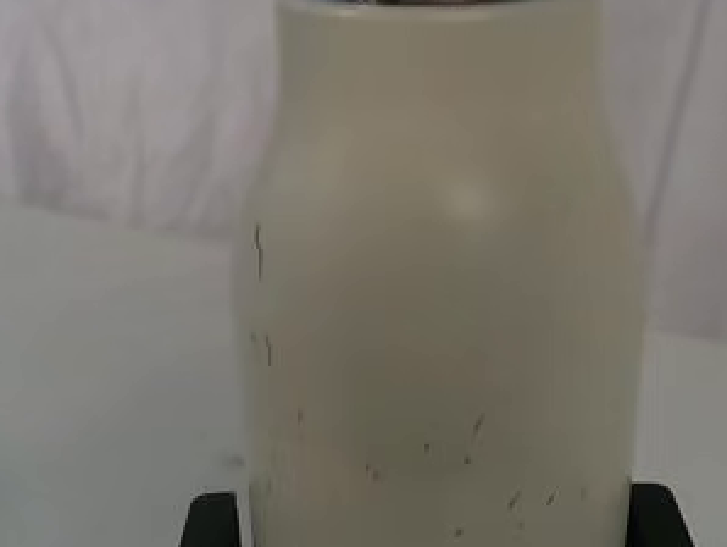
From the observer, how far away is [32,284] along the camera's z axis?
0.512 metres

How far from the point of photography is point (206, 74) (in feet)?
1.917

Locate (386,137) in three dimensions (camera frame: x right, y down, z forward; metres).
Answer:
(0.003, -0.016, 0.113)

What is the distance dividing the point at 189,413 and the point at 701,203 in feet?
0.887

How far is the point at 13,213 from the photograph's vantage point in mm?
602

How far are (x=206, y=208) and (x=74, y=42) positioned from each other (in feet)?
0.449

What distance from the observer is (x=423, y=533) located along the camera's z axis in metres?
0.131

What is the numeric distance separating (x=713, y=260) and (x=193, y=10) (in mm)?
329

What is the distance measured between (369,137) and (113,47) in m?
0.533

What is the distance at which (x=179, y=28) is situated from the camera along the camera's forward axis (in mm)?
578

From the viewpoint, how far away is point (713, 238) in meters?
0.483

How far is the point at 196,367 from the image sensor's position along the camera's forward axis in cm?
43.6

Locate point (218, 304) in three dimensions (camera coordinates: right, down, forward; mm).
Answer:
(-73, 15, 489)

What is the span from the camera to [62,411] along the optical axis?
0.405m

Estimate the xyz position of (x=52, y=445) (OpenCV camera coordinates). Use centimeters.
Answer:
(-12.1, 6.7, 38.4)

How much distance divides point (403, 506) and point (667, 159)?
38.8 cm

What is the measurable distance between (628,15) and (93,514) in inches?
12.83

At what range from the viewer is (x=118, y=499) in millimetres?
354
